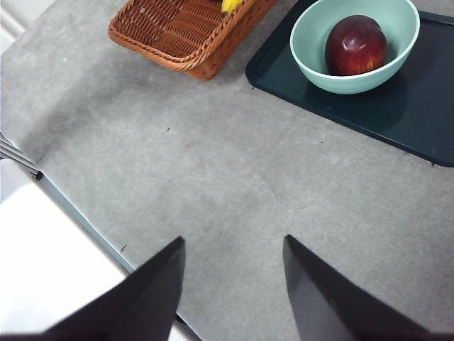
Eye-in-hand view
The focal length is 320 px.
To point right at the wicker basket at pixel (183, 35), I need to shift 3 inches to the left and 3 inches up.
The distance between the camera and the dark tray at pixel (407, 113) comes out to 13 inches.
The approach-axis offset between the TCP and the wicker basket at pixel (183, 35) is 16 inches.
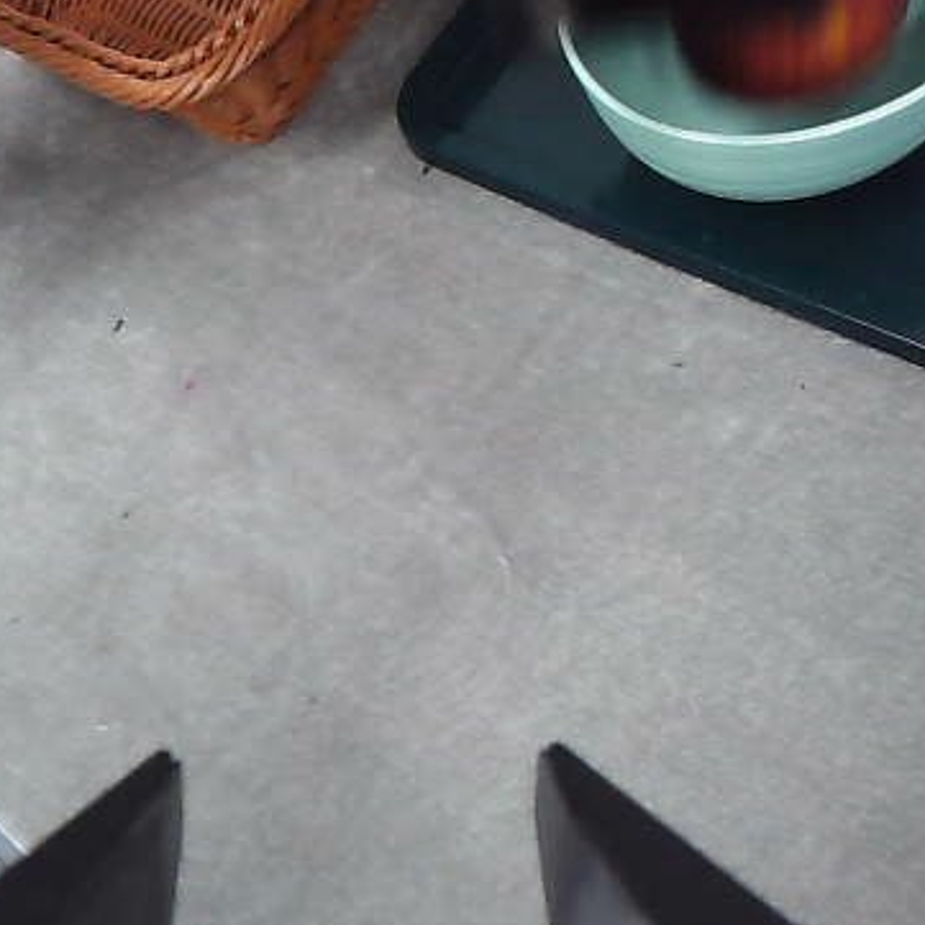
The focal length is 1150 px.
To point right at the green bowl at pixel (718, 142), I need to shift 4 inches to the right and 2 inches up.
The distance between the camera and the green bowl at pixel (718, 142) comes out to 12 inches.
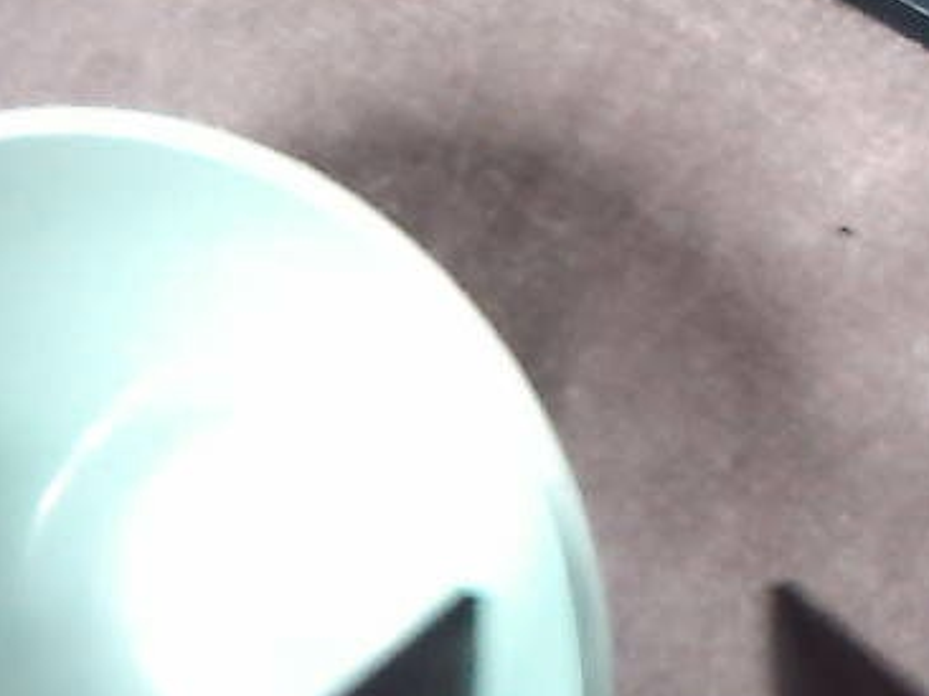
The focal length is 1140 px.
To point right at the pale green bowl at pixel (138, 392), I need to shift 3 inches to the left and 0 inches up.
The distance between the camera and the pale green bowl at pixel (138, 392) comes out to 6 inches.
